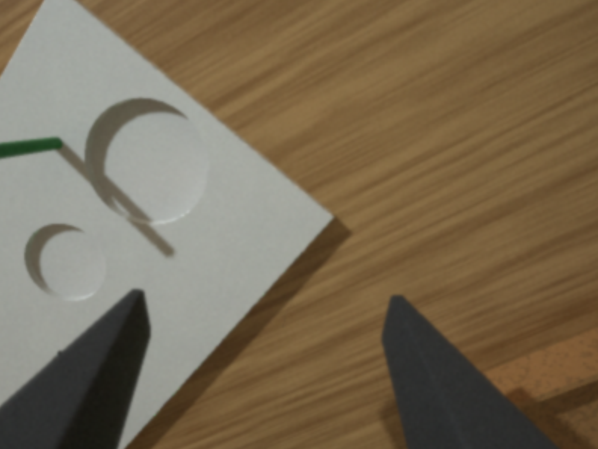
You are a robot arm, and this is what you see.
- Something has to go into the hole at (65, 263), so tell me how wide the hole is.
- approx. 34 millimeters
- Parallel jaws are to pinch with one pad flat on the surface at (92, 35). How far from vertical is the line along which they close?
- approx. 0 deg
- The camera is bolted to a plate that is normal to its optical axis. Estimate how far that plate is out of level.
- approx. 15 deg
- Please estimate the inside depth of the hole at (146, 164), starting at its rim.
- approx. 5 millimeters
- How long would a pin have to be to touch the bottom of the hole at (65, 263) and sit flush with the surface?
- approx. 4 millimeters
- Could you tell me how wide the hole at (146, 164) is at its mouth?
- approx. 47 millimeters
